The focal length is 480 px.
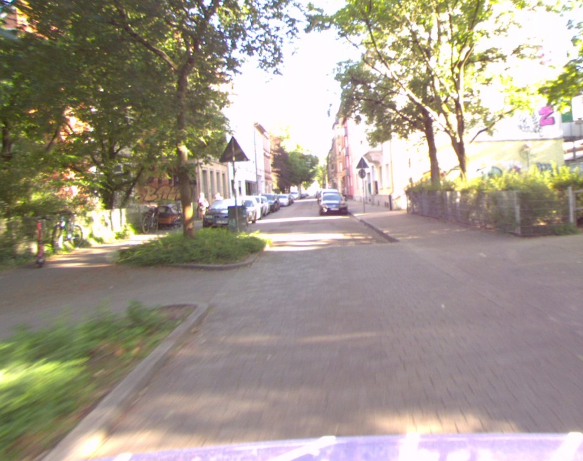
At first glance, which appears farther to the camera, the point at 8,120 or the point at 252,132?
the point at 252,132

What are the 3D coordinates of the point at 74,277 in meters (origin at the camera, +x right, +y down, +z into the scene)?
(-4.41, 0.96, 12.11)

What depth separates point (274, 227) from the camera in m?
24.3

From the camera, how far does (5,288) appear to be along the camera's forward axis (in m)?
11.4

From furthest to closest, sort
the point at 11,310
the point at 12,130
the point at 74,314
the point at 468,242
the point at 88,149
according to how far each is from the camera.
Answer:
1. the point at 88,149
2. the point at 12,130
3. the point at 468,242
4. the point at 11,310
5. the point at 74,314

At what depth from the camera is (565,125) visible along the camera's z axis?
1089 inches

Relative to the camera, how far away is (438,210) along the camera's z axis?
18.1 m

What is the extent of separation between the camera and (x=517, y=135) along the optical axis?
27474mm

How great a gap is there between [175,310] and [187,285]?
6.84 feet

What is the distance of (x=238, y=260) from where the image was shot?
1101cm

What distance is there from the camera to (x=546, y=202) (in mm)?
10706

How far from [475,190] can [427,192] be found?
5546 mm

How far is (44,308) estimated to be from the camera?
8.94 metres

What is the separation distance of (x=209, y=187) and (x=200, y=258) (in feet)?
80.5

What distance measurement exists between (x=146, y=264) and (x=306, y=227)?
1150 cm

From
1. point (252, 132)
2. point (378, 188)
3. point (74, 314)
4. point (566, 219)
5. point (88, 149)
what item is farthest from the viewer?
point (252, 132)

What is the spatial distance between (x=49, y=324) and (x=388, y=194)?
2599 centimetres

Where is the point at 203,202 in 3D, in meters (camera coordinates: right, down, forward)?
(-4.55, -1.72, 30.05)

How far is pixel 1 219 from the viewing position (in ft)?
45.0

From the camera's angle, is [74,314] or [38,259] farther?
[38,259]

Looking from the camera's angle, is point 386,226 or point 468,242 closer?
point 468,242

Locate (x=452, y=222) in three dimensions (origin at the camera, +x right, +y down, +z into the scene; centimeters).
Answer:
(582, -24, 1627)

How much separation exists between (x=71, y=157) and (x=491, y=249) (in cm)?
1638
